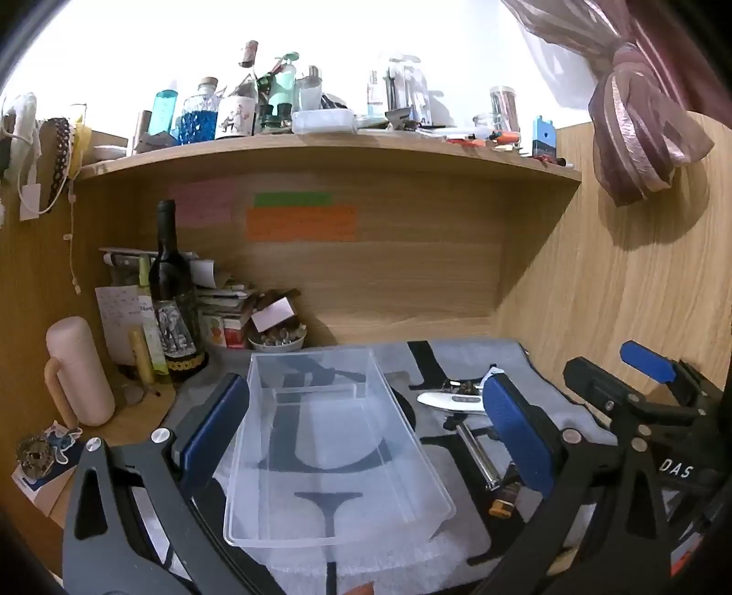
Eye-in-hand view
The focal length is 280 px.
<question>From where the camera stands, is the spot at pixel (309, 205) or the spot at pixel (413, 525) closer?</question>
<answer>spot at pixel (413, 525)</answer>
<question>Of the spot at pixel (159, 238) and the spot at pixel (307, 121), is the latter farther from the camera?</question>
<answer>no</answer>
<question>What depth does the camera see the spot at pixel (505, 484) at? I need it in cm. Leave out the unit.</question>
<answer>22.0</answer>
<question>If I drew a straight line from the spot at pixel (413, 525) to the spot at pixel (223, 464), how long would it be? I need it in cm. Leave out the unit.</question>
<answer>21.8</answer>
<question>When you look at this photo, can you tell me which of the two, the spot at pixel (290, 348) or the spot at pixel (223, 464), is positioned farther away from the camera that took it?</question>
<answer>spot at pixel (290, 348)</answer>
